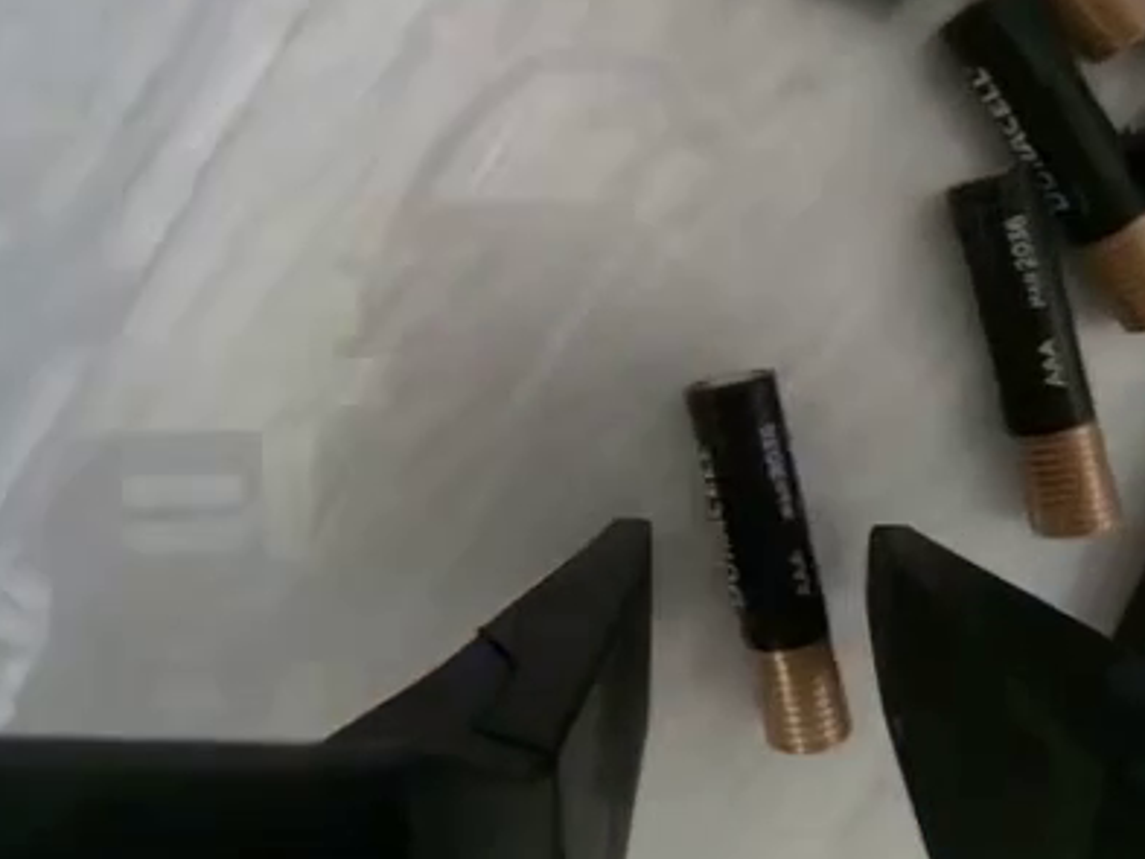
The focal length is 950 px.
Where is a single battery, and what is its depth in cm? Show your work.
Location: (756, 545)
Endpoints: (729, 382), (811, 752)
Size in pixels = sqrt((811 - 729)^2 + (752 - 382)^2) = 379 px
Real size ≈ 4.2 cm
Depth = focal length * real size / size in pixels = 950 * 4.2 / 379 = 10.5 cm
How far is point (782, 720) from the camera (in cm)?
10.3
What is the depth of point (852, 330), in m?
0.10
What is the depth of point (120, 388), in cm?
9.4
